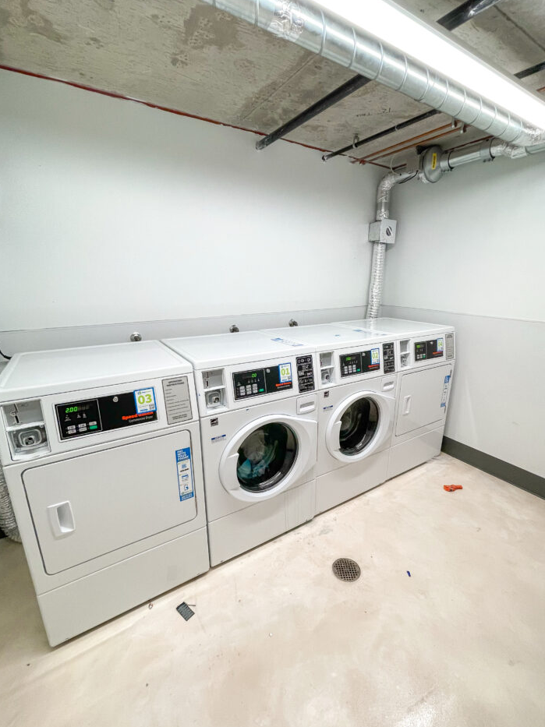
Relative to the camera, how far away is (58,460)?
1.23 meters

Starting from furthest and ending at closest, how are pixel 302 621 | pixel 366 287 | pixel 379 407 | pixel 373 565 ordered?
1. pixel 366 287
2. pixel 379 407
3. pixel 373 565
4. pixel 302 621

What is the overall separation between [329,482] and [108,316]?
1.76 metres

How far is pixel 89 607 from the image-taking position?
1.42 meters

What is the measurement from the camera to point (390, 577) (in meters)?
1.69

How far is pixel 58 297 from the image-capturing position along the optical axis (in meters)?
1.85

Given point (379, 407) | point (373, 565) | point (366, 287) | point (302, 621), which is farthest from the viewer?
point (366, 287)

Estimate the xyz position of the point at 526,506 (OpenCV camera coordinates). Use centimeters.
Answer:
(183, 103, 220)

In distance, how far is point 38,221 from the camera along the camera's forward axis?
5.74ft

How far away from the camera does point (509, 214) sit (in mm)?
2279

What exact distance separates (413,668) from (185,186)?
2788 mm

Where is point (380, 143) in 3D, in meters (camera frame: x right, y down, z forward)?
(0.83, -1.68, 2.45)

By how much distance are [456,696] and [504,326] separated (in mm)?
2228

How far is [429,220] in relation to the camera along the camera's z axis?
9.09 feet

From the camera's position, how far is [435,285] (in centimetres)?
279

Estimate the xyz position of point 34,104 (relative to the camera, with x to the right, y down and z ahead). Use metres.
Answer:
(-1.19, -1.30, 1.67)

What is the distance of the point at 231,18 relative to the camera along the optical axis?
128cm

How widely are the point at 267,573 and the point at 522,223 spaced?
285 centimetres

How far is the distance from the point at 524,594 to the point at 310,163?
10.2 feet

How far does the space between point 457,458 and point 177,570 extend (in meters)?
2.46

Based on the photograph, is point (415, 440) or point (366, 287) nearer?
point (415, 440)

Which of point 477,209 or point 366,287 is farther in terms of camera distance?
point 366,287

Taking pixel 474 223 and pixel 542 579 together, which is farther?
pixel 474 223
